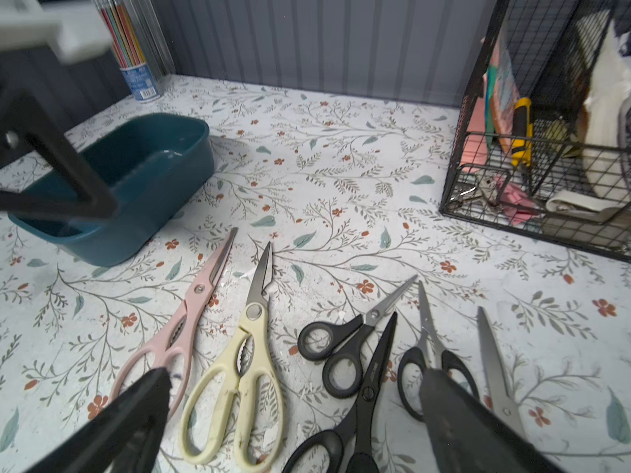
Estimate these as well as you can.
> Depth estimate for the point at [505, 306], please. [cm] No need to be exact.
26 centimetres
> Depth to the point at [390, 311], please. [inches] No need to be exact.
10 inches
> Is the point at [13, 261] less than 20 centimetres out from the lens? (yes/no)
no
